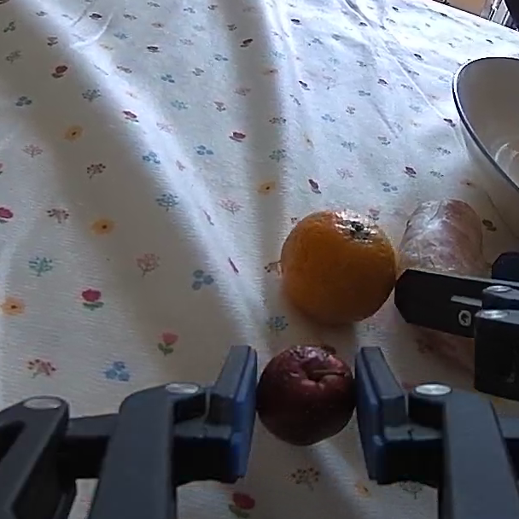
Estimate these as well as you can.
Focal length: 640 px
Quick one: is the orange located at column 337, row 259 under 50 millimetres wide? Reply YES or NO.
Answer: YES.
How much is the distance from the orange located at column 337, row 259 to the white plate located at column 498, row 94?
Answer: My estimate is 203 millimetres.
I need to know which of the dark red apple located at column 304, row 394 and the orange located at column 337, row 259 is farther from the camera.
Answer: The orange is deeper.
